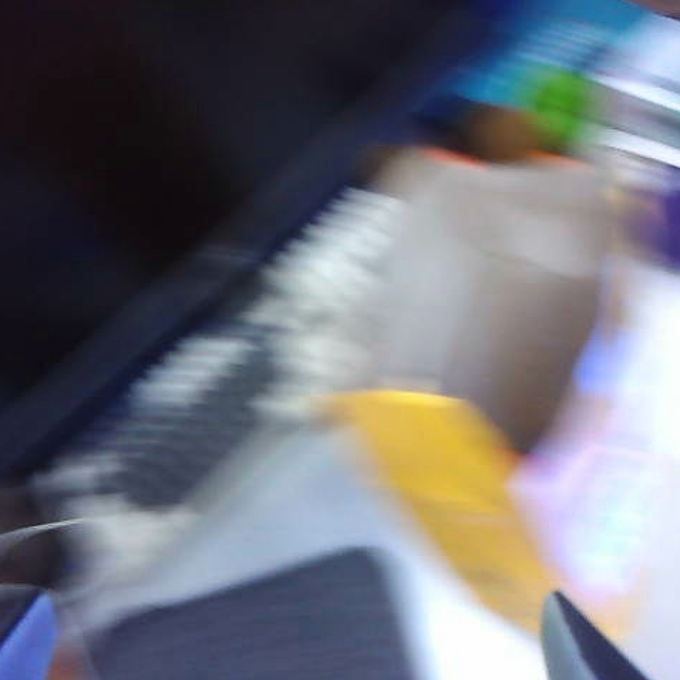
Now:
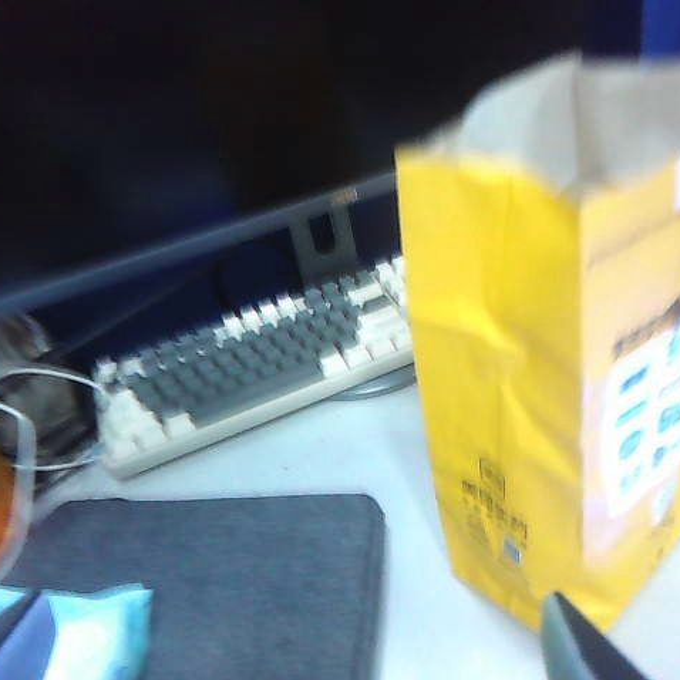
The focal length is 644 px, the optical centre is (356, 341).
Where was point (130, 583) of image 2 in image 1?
out of view
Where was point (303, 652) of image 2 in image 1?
out of view
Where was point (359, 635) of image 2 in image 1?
out of view
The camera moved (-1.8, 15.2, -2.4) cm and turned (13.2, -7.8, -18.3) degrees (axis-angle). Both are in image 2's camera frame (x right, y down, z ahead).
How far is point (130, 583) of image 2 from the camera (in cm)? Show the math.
In image 1: out of view, so can't triangulate
Depth ≈ 43.7 cm
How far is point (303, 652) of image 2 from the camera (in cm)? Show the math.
In image 1: out of view, so can't triangulate
Depth ≈ 37.1 cm
